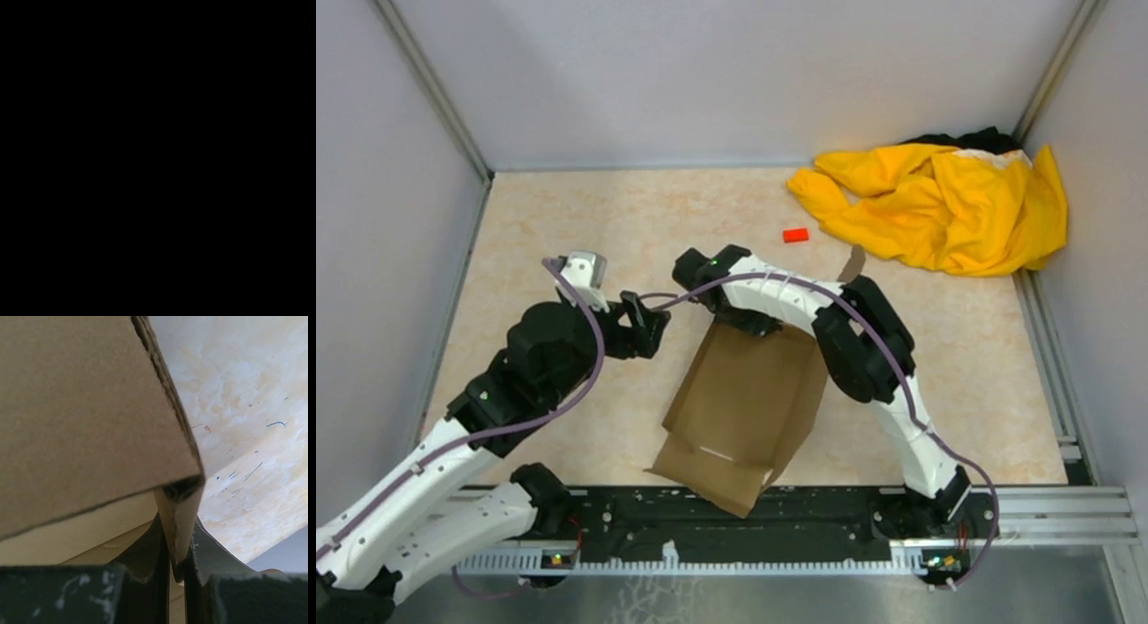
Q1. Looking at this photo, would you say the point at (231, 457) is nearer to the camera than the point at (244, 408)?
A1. Nope

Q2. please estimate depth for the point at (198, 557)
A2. I'd say 3.1 in.

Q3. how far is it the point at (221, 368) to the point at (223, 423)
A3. They're about 1.6 in apart.

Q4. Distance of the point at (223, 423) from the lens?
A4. Its depth is about 6.3 in.

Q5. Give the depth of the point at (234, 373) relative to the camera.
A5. The camera is 5.2 in from the point at (234, 373).

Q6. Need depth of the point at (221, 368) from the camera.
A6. That's 5.0 in.

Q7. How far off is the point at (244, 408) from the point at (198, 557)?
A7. Roughly 4.2 in in a straight line.

